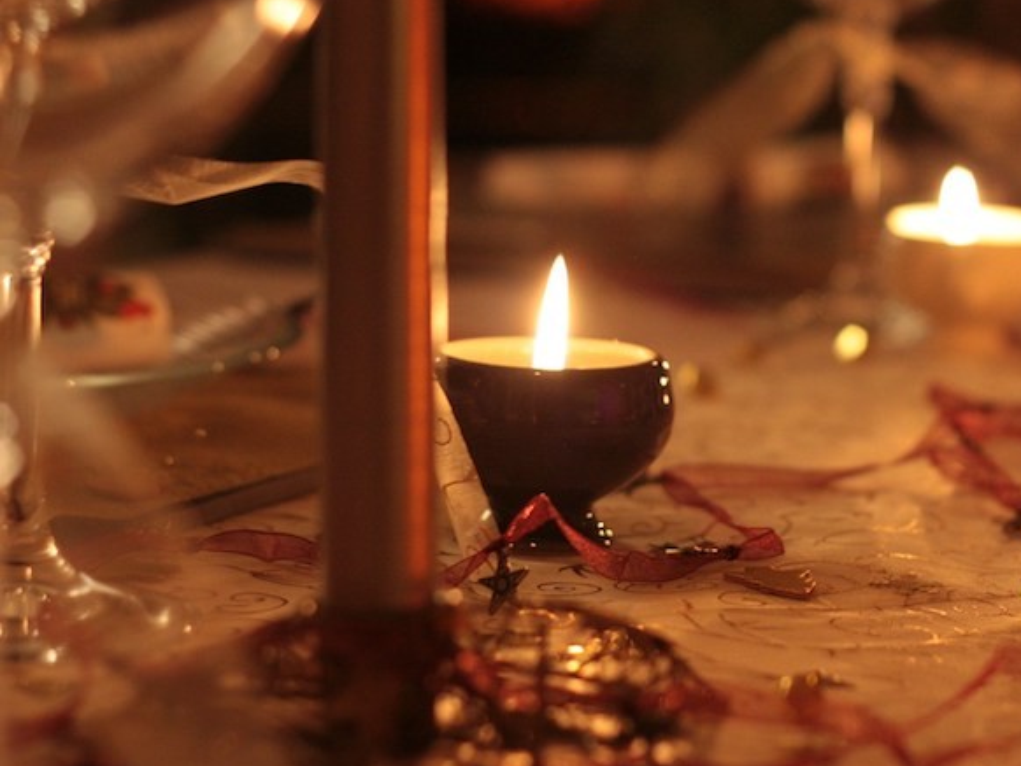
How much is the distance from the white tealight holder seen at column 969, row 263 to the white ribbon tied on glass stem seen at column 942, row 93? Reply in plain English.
Roughly 97 mm in a straight line.

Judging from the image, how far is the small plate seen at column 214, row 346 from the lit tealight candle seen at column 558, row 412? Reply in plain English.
It comes to 160 mm.

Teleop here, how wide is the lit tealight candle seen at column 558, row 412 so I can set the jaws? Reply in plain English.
Around 52 mm across.

